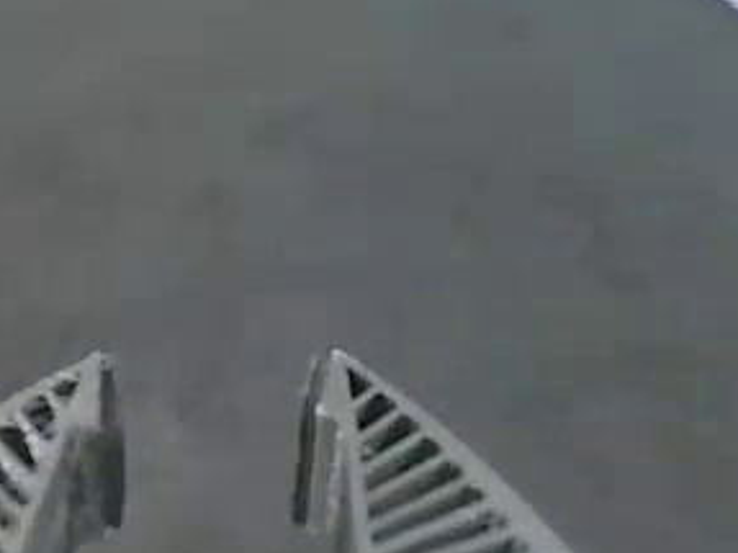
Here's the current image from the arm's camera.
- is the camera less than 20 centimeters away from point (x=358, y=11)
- No.
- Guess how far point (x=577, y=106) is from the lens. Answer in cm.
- ~31.4 centimeters.
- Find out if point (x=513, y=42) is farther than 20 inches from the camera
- No.
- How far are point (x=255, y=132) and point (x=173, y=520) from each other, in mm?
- ~102 millimeters.
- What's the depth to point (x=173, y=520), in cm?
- ~28.5 centimeters.
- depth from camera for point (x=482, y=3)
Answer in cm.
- ~31.9 centimeters.
